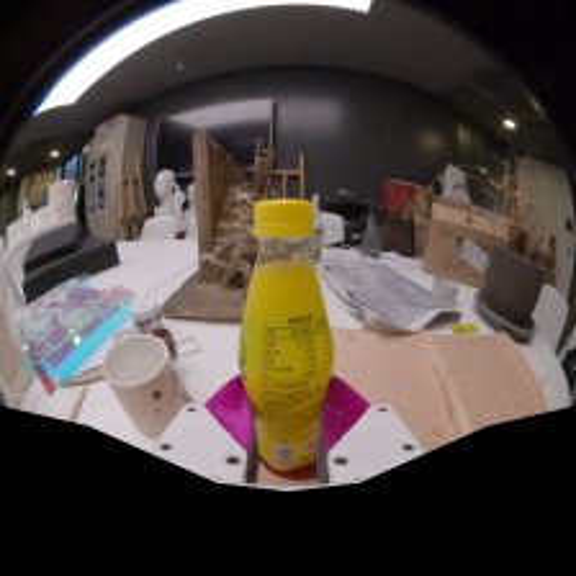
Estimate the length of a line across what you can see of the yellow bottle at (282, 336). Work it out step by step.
Actual span: about 4.5 cm
Edges: (240, 336), (330, 336)
Span in pixels = 330 - 240 = 90 px
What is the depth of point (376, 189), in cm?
213.1
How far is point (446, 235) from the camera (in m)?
0.648
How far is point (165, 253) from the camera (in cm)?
86.5
